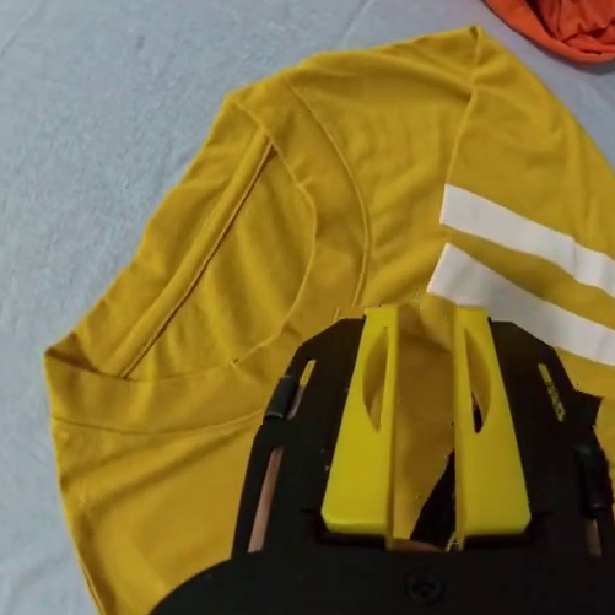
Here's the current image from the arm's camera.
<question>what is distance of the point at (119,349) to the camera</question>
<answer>Approximately 20.5 cm.</answer>
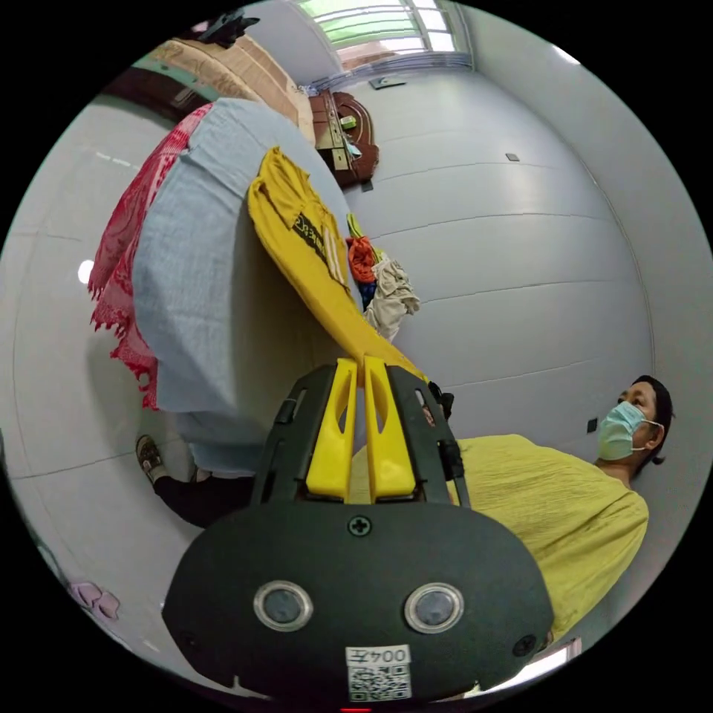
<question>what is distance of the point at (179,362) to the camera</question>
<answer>Approximately 25.4 cm.</answer>
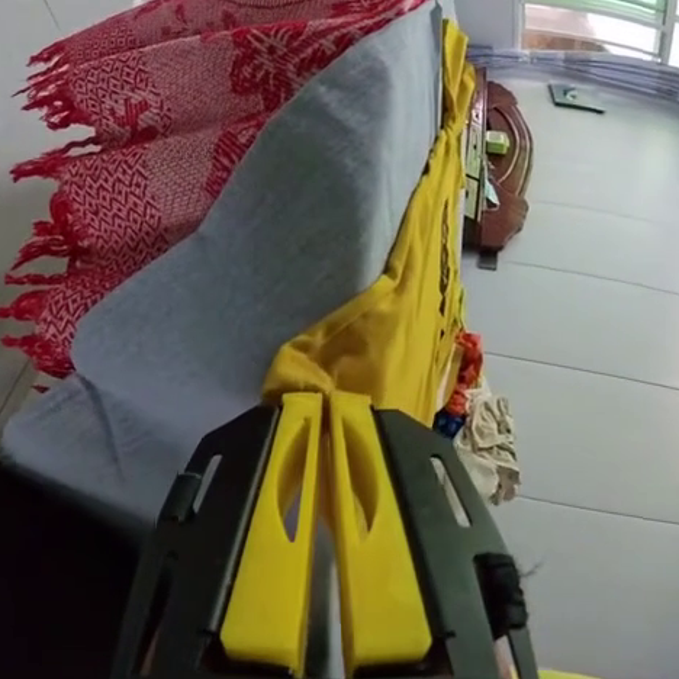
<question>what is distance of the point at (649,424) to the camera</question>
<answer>Approximately 160.0 cm.</answer>
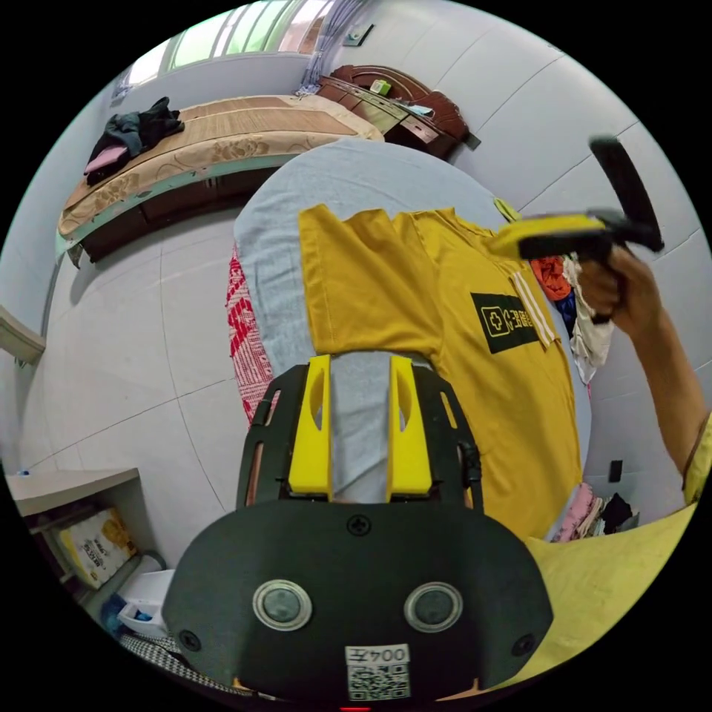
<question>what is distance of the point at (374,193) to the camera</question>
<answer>Approximately 37.0 cm.</answer>
